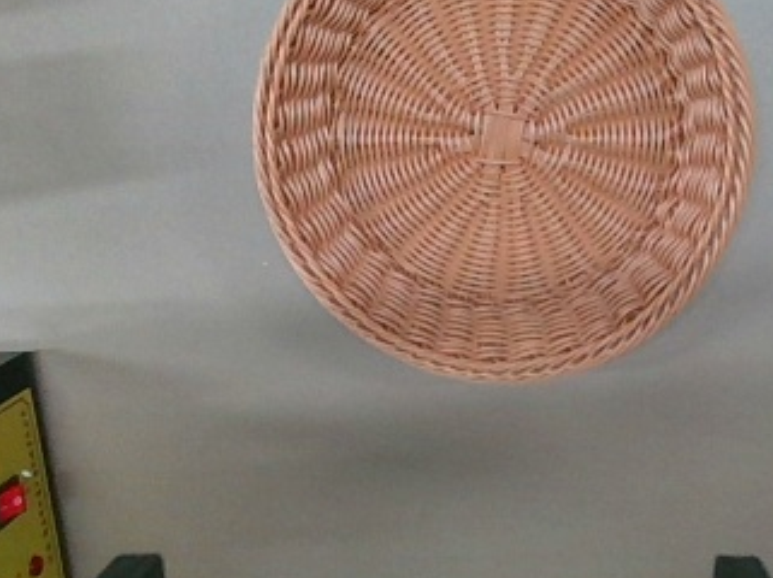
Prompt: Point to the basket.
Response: 502,128

